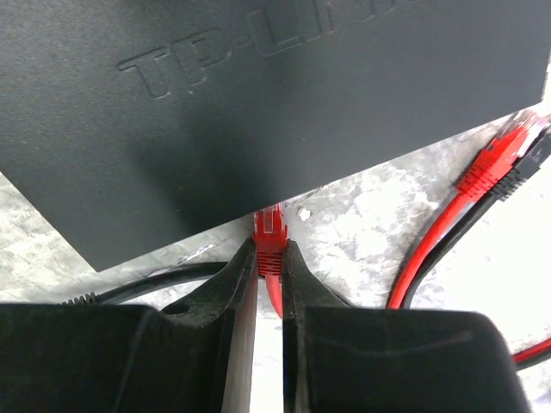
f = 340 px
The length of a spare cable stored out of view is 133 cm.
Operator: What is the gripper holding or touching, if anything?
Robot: A red cable connector
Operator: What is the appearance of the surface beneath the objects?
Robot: It is a pale surface with a mottled grey and white pattern.
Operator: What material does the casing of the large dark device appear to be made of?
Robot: Black textured plastic or coated metal
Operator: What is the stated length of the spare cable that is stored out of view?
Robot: 133 cm
Operator: Is the red plug near column 270, row 228 at less than 30 cm from the camera? Write 1 for yes and 0 for no.
Robot: 1
Operator: what's the real distance the point at column 21, row 76 to the red plug near column 270, row 228
In centimeters, please. Roughly is fine. Answer in a sentence.
Robot: The real-world distance between the point at column 21, row 76 and the red plug near column 270, row 228 is approximately 9 cm.
